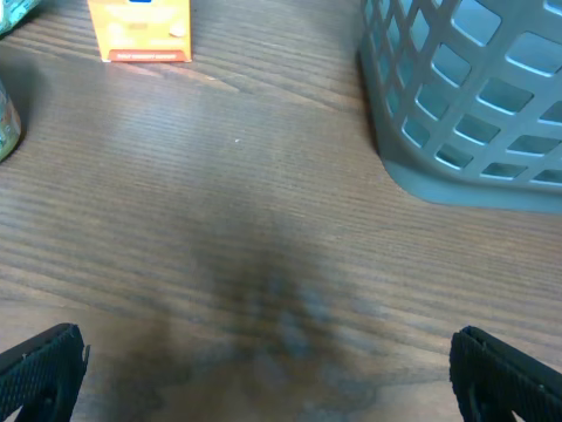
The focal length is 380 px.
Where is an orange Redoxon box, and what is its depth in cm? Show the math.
Location: (142, 27)
Opposite edges: (95, 31), (190, 31)
Size in pixels = 190 - 95 = 95 px
True size ≈ 6.6 cm
Distance = focal length × true size / size in pixels = 380 × 6.6 / 95 = 26.4 cm
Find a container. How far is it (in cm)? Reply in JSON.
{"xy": [501, 77], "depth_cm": 17.3}
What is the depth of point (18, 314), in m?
0.182
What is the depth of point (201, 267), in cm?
20.9
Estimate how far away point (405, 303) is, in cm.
21.5
